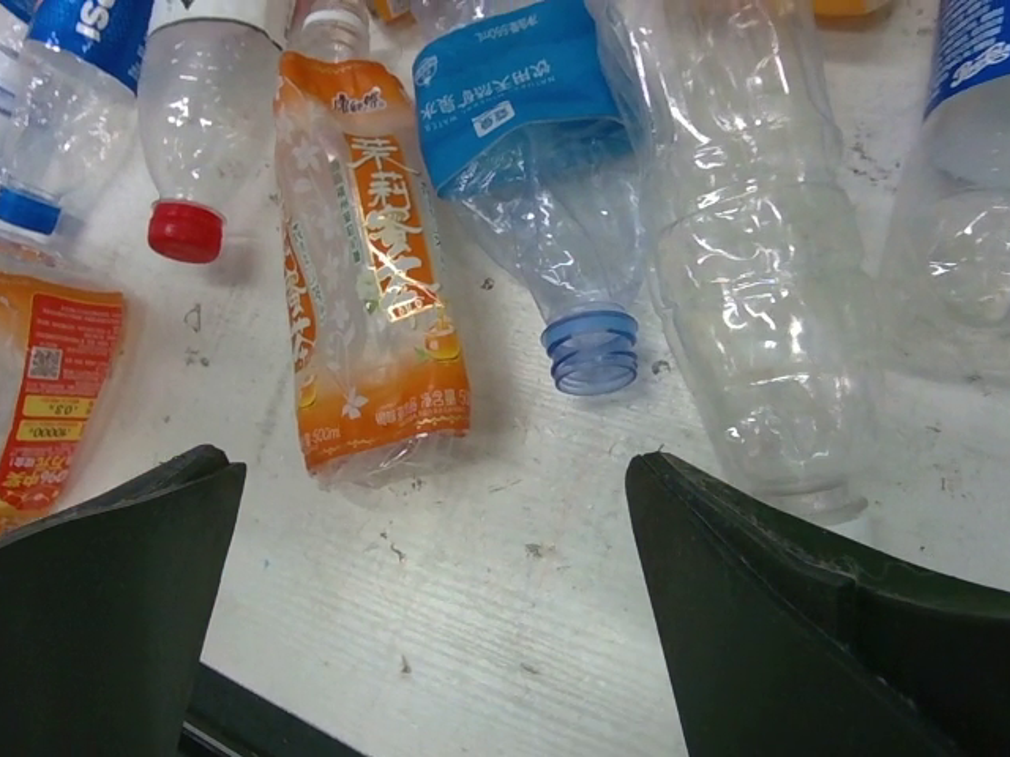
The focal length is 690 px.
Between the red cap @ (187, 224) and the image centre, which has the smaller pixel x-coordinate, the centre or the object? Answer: the object
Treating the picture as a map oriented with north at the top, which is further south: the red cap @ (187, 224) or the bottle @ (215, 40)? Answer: the red cap
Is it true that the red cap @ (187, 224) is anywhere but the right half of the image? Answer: yes
